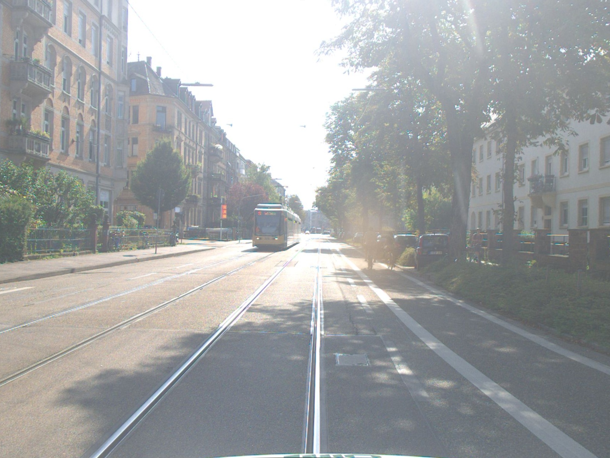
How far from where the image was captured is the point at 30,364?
6.84m

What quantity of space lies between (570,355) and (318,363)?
11.2 feet

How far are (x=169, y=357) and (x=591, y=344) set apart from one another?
237 inches

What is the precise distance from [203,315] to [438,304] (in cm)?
556

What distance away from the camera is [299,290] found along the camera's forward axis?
16.2 metres

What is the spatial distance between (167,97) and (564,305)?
64.7 metres

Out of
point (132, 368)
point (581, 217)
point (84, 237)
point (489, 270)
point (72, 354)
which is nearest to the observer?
point (132, 368)

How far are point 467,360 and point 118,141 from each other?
47.5 metres

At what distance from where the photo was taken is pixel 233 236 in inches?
3089

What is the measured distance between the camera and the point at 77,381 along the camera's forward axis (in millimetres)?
6211

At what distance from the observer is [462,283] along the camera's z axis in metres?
16.8

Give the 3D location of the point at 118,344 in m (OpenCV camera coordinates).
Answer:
(-2.48, 1.47, 8.19)

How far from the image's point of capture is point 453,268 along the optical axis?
1940cm

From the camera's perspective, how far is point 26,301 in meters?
12.5

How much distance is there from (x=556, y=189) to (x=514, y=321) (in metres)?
30.5

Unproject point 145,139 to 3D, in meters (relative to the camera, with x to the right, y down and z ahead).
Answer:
(-17.98, -9.59, 69.17)

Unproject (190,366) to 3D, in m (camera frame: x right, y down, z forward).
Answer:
(-1.30, 1.50, 7.03)

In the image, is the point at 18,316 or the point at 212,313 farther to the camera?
the point at 212,313

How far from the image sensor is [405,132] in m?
28.7

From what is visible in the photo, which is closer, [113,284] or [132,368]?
[132,368]

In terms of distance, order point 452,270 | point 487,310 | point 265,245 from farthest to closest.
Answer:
1. point 265,245
2. point 452,270
3. point 487,310

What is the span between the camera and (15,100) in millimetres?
33475

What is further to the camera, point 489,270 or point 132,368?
point 489,270
